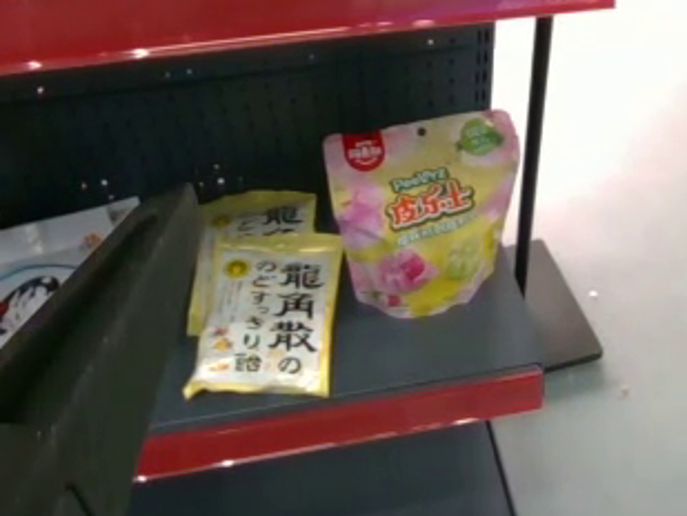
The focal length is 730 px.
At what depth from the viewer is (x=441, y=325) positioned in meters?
0.737

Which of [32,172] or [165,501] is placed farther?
[165,501]

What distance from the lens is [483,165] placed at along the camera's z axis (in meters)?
0.646

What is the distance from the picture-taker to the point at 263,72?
793mm

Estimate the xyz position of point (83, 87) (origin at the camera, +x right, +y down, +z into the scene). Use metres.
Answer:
(-0.261, -0.173, 0.773)

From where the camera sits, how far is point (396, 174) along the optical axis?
64.2 cm

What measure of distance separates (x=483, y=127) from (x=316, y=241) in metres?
0.245

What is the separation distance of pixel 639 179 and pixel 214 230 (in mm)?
1207

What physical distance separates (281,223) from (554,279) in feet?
2.572

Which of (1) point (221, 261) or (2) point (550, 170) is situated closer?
(1) point (221, 261)

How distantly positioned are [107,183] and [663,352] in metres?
1.055

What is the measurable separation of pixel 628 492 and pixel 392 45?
0.858 m

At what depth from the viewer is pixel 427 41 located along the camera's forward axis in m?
0.793

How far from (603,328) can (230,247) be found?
2.940 ft

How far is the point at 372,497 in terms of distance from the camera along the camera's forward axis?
105.9 cm

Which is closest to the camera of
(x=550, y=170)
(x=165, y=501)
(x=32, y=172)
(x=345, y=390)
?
(x=345, y=390)

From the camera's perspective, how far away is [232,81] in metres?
0.795

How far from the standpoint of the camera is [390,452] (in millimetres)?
1099

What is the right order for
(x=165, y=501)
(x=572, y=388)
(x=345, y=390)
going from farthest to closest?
(x=572, y=388)
(x=165, y=501)
(x=345, y=390)

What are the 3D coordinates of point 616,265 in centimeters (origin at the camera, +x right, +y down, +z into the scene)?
(58.7, 1.9, 150.9)

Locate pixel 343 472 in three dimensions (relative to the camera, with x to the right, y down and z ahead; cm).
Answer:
(0.5, 31.4, 108.2)

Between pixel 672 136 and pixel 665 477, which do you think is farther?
pixel 672 136

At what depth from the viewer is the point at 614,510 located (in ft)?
3.858
